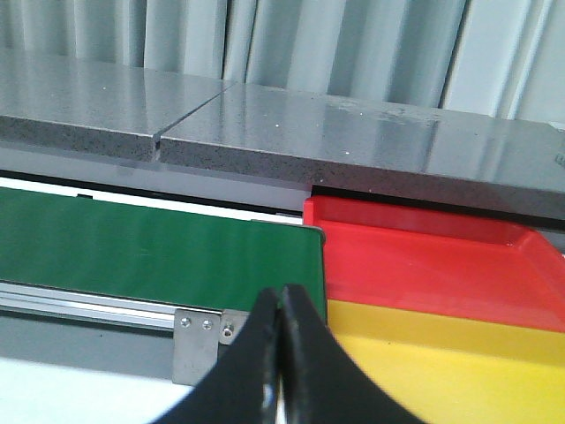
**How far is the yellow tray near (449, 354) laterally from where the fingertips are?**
148 mm to the right, approximately.

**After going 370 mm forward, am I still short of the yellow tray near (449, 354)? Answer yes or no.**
no

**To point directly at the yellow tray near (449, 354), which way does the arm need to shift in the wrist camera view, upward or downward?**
Shift down, then it points at the yellow tray near (449, 354).

